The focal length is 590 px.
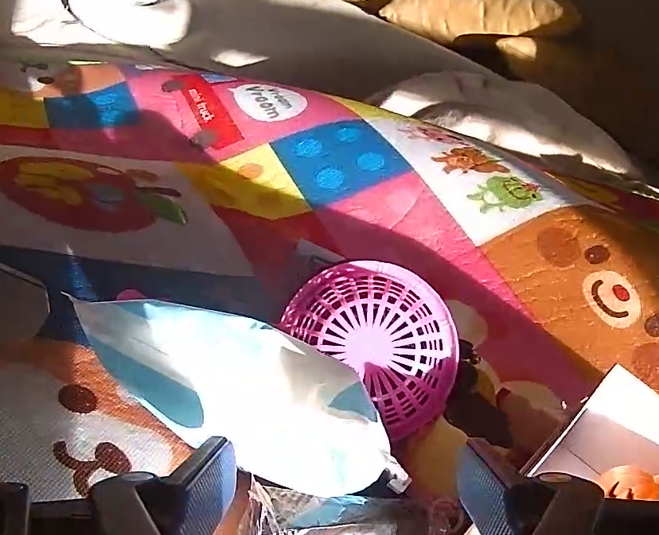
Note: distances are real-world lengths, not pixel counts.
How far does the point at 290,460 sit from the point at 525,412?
0.633ft

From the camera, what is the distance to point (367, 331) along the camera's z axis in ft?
0.785

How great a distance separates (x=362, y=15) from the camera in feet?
3.876

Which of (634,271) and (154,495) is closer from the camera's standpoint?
(154,495)

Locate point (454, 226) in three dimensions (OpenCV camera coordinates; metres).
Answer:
(0.102, -0.034, 0.478)

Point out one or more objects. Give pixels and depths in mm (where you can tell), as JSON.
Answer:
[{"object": "small clear plastic packet", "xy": [330, 532]}, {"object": "orange pumpkin toy", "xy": [629, 478], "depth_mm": 279}, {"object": "dark brown toy", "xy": [479, 398], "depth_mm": 269}, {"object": "pink mesh ball", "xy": [380, 353]}]

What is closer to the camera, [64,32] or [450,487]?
[450,487]

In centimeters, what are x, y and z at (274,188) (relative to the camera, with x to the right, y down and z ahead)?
(-4.7, -6.9, 51.2)

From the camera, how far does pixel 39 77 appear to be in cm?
62.4

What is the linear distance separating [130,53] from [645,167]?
1.082 metres

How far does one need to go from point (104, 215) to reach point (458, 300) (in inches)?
10.17

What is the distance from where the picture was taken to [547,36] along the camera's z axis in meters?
1.054

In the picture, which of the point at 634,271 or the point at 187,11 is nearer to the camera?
the point at 634,271

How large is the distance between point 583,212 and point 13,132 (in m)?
0.515

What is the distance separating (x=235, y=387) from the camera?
184 mm

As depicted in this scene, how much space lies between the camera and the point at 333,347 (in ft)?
0.780

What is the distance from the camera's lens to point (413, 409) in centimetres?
24.6

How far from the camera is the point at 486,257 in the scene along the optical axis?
45.7 centimetres
